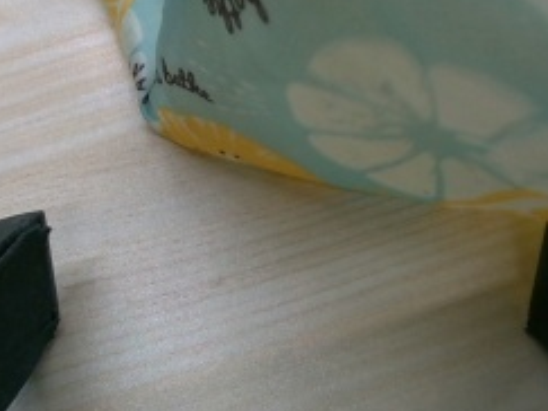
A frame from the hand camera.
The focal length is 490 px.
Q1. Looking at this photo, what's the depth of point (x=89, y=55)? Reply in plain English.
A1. Looks like 12 cm.

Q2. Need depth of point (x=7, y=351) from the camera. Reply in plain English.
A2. 7 cm, roughly.

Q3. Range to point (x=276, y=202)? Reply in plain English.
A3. Roughly 11 cm.

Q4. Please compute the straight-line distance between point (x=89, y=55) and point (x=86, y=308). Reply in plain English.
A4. 7 cm

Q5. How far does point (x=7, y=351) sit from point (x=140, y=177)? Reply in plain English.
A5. roughly 5 cm

